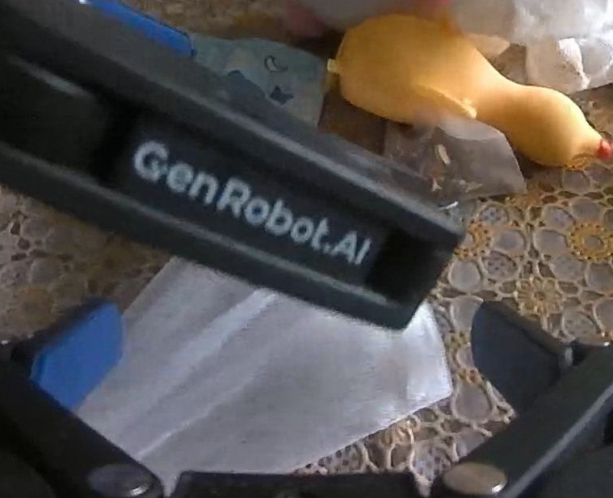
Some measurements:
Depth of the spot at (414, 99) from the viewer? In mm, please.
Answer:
about 208 mm
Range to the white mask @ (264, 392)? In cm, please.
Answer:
about 16.2 cm
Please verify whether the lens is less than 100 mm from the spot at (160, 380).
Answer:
no
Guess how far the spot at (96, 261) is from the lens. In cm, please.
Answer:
about 20.4 cm
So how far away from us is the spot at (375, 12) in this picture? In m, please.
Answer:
about 0.230 m
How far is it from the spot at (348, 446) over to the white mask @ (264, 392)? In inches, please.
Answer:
about 1.1 in
